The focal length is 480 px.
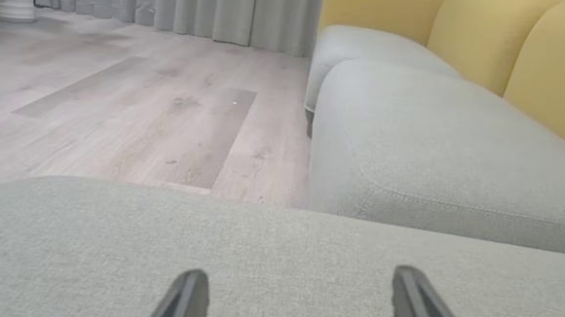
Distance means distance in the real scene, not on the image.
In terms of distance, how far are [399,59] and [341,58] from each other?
23.0cm

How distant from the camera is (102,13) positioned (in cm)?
381.5

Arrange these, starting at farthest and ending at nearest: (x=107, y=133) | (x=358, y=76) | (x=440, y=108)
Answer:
(x=107, y=133)
(x=358, y=76)
(x=440, y=108)

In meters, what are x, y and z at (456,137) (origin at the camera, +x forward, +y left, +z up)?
(0.865, -0.313, 0.037)

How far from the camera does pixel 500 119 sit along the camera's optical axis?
1.099 metres

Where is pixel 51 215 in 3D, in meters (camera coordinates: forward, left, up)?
(0.390, 0.189, -0.047)

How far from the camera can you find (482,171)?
0.735 metres

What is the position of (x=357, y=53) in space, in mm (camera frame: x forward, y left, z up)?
(1810, -272, 373)

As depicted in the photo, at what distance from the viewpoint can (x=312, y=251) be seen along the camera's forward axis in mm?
384

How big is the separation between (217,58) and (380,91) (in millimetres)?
2132

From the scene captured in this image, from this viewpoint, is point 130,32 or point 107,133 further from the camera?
point 130,32

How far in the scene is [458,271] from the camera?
0.387 metres

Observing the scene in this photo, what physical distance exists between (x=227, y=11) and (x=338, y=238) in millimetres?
3560

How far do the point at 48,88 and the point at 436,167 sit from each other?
1.679m

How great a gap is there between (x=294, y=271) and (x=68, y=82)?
1.994 meters

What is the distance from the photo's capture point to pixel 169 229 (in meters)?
0.390

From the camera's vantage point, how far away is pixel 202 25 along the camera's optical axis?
12.503 feet

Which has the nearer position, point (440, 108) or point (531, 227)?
point (531, 227)

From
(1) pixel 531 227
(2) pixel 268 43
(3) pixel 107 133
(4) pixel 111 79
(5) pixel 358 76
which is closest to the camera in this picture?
(1) pixel 531 227

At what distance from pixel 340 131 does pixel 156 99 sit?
1.277 metres

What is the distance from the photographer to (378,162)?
74.0 cm

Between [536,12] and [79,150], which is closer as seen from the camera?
[79,150]

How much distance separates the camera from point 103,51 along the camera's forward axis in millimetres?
2741
